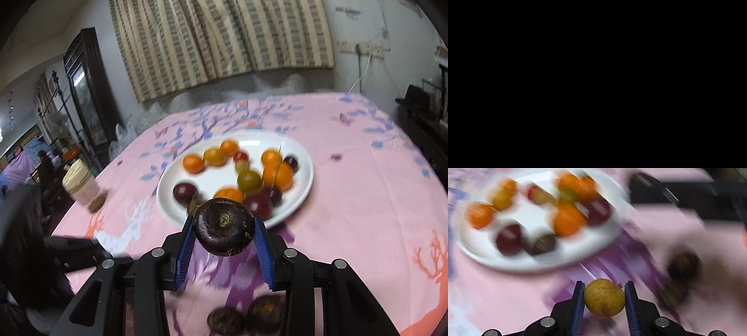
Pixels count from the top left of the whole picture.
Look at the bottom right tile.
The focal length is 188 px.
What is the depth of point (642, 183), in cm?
12.8
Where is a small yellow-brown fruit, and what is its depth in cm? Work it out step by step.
Location: (604, 298)
Opposite edges: (603, 278), (605, 317)
Size in the image = sqrt((605 - 603)**2 + (317 - 278)**2) = 39 px
True size ~ 2.5 cm
Depth = focal length * true size / size in the image = 188 * 2.5 / 39 = 12.1 cm
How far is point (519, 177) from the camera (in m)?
0.321
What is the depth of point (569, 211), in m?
0.216
